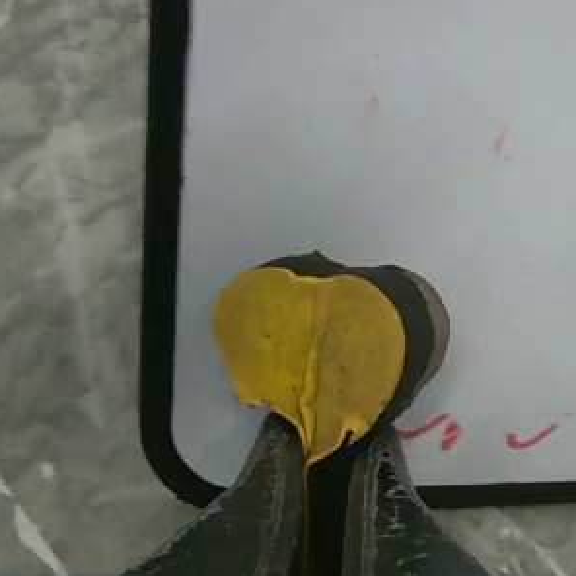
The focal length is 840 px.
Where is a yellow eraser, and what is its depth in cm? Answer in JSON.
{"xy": [310, 345], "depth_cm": 12.8}
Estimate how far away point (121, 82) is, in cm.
21.1
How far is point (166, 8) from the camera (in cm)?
13.3
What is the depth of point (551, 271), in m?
0.170
